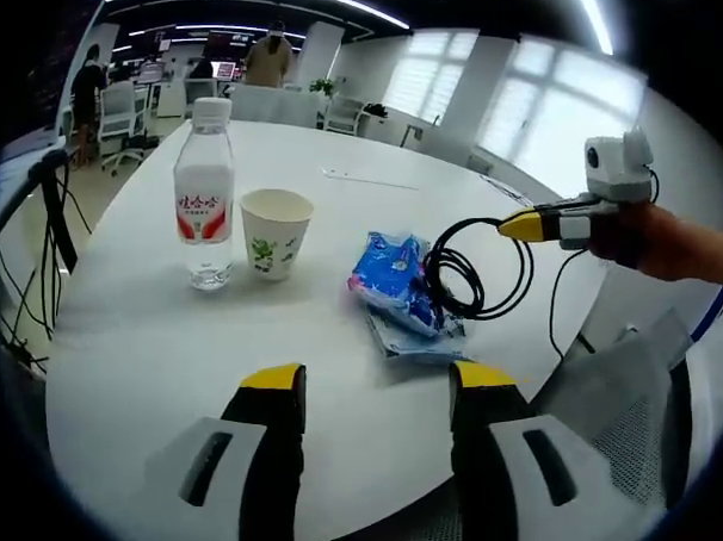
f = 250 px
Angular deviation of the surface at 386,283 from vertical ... 78°
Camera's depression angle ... 37°
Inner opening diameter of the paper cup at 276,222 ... 0.060 m
